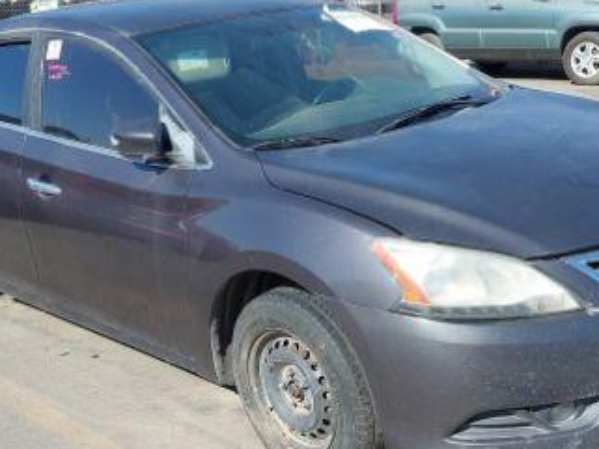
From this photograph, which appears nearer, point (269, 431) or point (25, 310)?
point (269, 431)

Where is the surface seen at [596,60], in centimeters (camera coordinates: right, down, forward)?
(402, -223, 1307)

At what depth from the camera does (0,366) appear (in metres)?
4.65

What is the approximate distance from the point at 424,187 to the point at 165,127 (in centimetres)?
113

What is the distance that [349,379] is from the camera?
3.09 meters

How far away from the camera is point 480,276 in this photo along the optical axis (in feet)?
9.40

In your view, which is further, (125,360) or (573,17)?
(573,17)

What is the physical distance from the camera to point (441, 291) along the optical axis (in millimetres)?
2870

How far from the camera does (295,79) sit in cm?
407

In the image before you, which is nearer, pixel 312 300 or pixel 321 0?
pixel 312 300

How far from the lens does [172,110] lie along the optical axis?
374 centimetres

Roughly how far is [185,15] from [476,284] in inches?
84.3

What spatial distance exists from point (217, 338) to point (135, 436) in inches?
23.1

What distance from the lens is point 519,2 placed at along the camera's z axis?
1351 cm

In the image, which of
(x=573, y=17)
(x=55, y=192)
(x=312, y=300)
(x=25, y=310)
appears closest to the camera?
(x=312, y=300)

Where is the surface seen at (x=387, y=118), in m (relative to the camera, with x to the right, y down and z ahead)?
(0.35, -0.43, 3.88)

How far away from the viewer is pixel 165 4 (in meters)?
4.63

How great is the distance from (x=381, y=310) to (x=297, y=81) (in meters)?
1.46

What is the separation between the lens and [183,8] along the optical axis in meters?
4.50

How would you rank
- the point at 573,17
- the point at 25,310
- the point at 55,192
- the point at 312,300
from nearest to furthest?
the point at 312,300, the point at 55,192, the point at 25,310, the point at 573,17

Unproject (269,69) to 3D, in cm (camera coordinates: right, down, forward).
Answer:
(-13, -66, 406)

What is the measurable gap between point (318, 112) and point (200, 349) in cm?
106

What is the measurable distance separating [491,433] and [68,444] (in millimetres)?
1767
